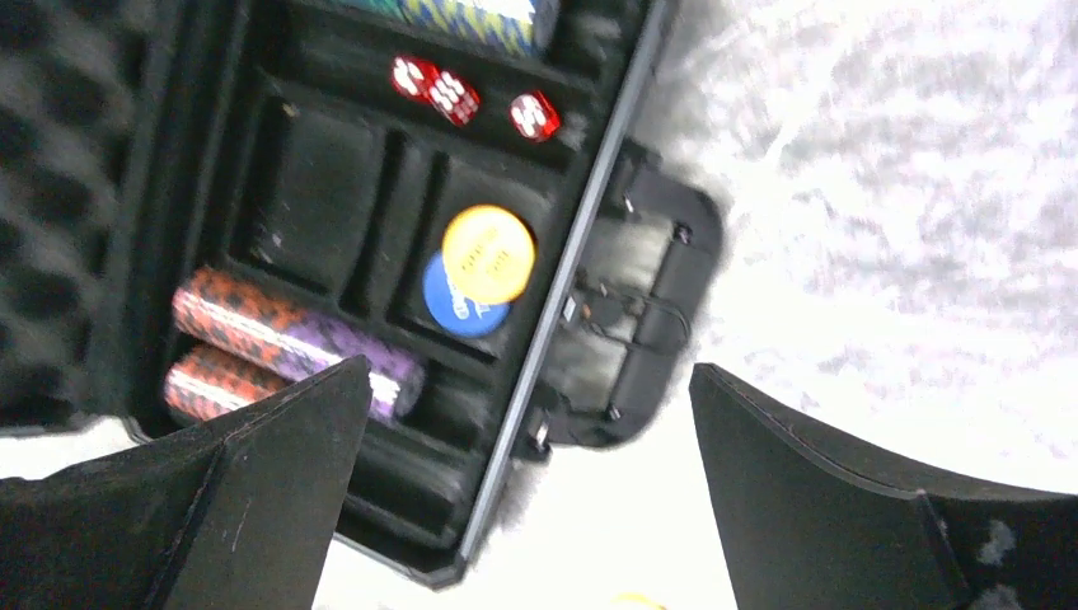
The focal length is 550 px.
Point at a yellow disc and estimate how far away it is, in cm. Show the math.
Location: (488, 247)
Edge pixels: (488, 205), (488, 304)
Size in pixels = 304 - 205 = 99 px
True size: about 5.1 cm
Distance from the camera = focal length * true size / size in pixels = 550 * 5.1 / 99 = 28.3 cm
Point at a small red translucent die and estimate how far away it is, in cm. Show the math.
Location: (533, 113)
Edge pixels: (520, 95), (548, 138)
Size in pixels = sqrt((548 - 520)^2 + (138 - 95)^2) = 51 px
True size: about 2.4 cm
Distance from the camera = focal length * true size / size in pixels = 550 * 2.4 / 51 = 25.9 cm
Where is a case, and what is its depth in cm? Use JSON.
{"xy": [226, 115], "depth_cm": 28.3}
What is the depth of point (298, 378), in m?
0.285
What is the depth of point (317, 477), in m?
0.117
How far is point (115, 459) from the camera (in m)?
0.080
